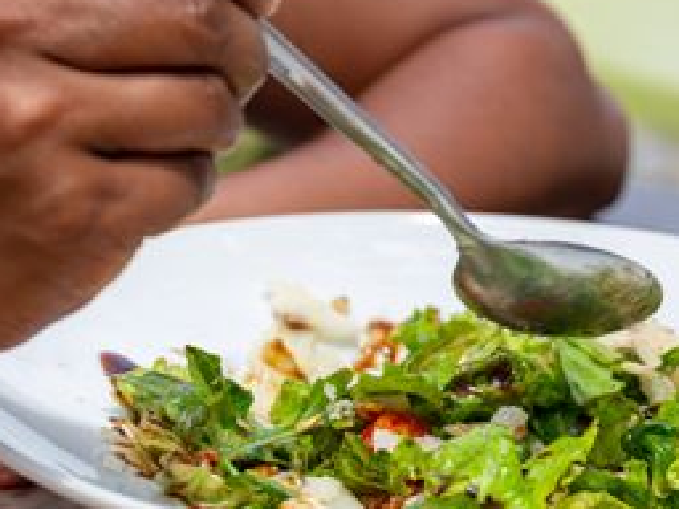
The spoon handle @ (362,131) to the salad @ (486,430), how far? Tell me briefly.
Answer: About 0.081 m apart.
How far into the scene is the metal spoon, counting from the camera? Tell me briefly.
Answer: Roughly 0.781 m from the viewpoint.
